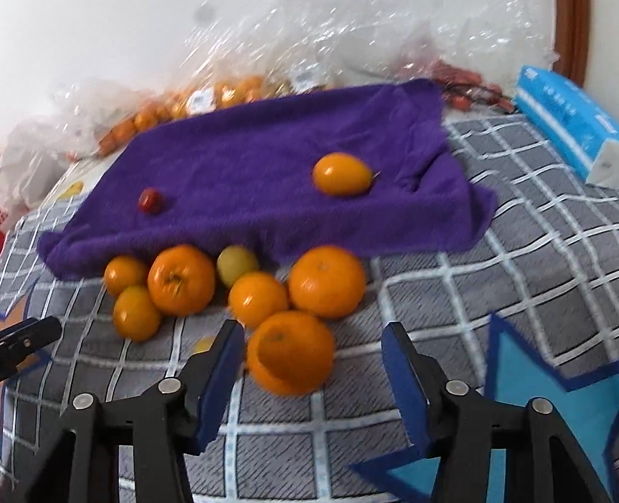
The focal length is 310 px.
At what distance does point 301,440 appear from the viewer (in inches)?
4.74

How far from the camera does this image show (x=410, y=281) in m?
0.171

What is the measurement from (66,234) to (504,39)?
0.582 m

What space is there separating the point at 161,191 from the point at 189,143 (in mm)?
84

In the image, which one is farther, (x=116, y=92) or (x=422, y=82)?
(x=116, y=92)

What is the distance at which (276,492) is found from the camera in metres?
0.104

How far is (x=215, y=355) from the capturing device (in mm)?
88

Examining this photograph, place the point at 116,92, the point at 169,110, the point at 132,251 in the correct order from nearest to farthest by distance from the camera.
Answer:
1. the point at 132,251
2. the point at 116,92
3. the point at 169,110

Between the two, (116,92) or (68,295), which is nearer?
(68,295)

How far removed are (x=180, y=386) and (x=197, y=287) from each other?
99 mm

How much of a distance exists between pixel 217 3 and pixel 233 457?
0.490 metres

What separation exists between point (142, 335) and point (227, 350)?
0.106 meters

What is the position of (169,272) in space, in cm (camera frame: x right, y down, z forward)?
(-8.0, 1.2, 16.1)

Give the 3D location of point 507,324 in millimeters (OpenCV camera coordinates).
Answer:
(108, 40, 139)

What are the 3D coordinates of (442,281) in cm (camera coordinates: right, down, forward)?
(7.8, 1.8, 16.7)

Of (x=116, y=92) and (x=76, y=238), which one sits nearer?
(x=76, y=238)

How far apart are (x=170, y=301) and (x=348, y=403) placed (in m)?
0.112

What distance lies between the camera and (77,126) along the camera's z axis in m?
0.318

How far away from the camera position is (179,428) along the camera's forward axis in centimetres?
6.2

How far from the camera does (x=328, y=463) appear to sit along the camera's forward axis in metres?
0.110

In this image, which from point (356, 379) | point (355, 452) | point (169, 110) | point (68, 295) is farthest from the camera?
point (169, 110)

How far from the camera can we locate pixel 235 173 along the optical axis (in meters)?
0.275

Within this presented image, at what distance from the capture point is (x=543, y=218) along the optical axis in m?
0.173
